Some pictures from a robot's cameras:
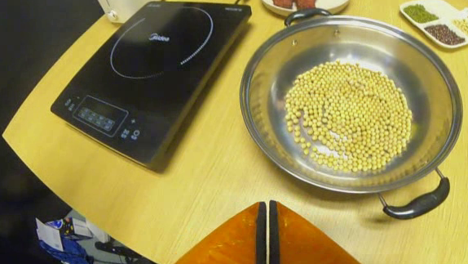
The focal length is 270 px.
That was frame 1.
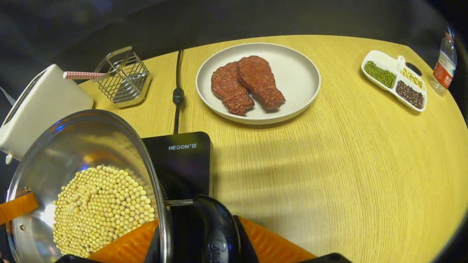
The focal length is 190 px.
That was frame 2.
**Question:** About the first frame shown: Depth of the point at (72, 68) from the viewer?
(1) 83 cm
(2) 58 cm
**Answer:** 2

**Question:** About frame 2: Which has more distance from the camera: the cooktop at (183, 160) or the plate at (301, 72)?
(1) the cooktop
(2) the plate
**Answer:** 2

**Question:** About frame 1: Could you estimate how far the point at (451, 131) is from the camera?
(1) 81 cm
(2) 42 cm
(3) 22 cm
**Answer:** 3

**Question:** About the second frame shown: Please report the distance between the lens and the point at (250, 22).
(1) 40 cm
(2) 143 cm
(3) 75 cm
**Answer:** 1

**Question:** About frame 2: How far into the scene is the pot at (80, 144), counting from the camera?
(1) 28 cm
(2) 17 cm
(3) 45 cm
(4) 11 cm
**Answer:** 2

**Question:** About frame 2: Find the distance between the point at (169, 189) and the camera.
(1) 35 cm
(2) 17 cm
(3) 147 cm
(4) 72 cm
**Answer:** 2

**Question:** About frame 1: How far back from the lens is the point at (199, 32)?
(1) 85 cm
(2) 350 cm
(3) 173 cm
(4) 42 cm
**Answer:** 4

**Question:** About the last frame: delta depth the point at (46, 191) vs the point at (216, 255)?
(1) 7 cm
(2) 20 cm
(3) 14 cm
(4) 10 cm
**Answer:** 1

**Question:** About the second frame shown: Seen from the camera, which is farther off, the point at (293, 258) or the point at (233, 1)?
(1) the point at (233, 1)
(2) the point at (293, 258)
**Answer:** 1

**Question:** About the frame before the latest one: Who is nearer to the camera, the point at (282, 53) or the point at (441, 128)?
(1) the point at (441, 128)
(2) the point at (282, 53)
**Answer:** 1

